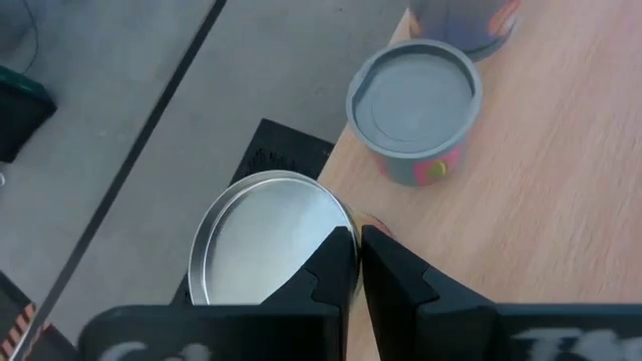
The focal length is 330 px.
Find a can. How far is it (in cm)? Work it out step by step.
Pixel: (413, 99)
Opposite edges: (349, 87), (469, 129)
Apparent span = sqrt((469 - 349)^2 + (129 - 87)^2) = 127 px
Actual span ≈ 6.1 cm
Depth = focal length * actual span / apparent span = 330 * 6.1 / 127 = 15.9 cm
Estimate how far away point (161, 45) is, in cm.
164.2
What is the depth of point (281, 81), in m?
1.363
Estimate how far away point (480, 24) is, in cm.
17.7
